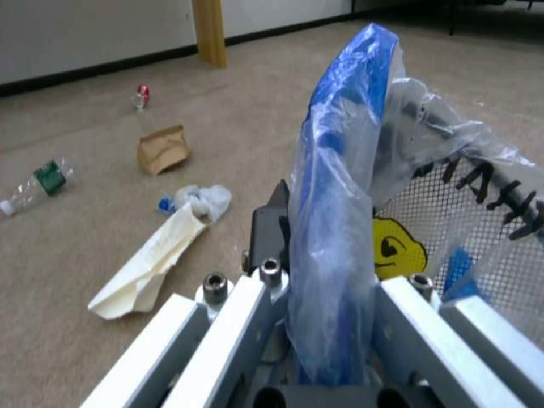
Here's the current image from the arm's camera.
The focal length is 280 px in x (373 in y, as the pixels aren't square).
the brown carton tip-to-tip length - 156 mm
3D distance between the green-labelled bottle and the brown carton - 344 mm
